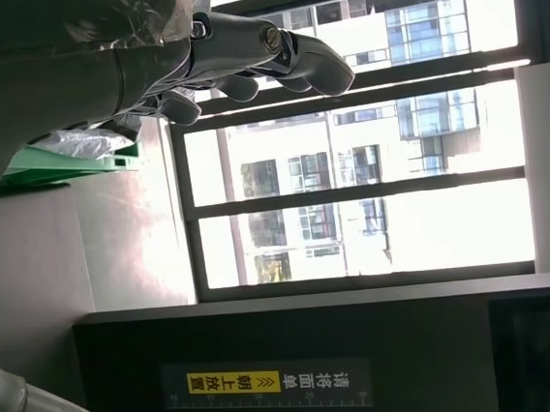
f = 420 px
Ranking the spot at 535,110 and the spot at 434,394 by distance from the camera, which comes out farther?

The spot at 535,110.

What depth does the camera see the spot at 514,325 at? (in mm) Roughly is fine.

359 mm.

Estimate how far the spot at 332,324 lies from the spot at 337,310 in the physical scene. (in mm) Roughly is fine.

13 mm.

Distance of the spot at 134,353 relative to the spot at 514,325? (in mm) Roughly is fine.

348 mm.

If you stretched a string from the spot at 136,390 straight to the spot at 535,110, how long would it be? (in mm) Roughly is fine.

2159 mm.

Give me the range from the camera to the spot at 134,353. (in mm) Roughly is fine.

409 mm.

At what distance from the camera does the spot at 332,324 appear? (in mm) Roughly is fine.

381 mm.

